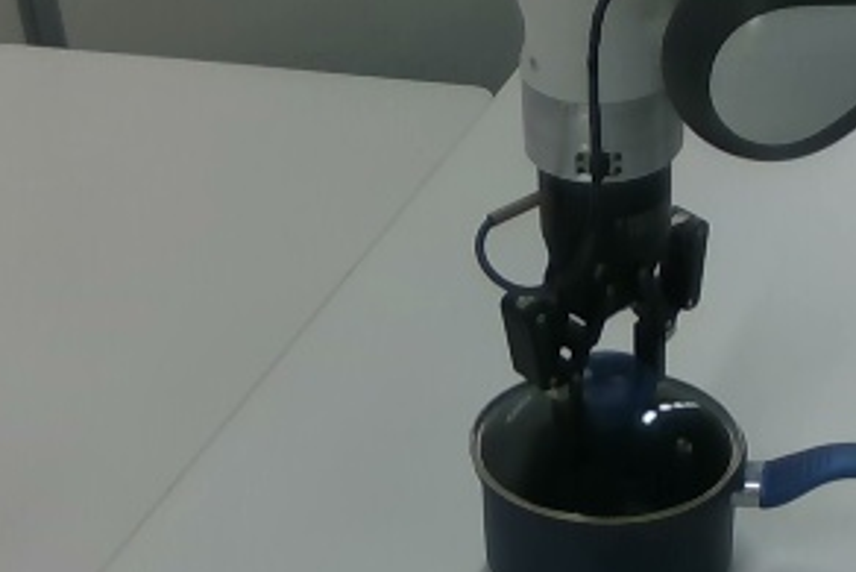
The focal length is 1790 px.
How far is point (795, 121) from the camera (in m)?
0.81
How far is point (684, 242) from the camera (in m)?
1.05
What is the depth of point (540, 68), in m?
0.92
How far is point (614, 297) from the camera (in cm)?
101.8
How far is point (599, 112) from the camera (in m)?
0.92
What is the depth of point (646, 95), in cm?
91.4
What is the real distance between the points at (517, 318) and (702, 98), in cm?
21.7
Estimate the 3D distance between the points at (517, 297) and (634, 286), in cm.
8.0
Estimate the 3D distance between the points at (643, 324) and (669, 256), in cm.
4.4
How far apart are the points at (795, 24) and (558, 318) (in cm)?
28.9
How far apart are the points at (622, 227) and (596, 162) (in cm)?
5.5
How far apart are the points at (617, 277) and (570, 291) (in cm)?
3.5
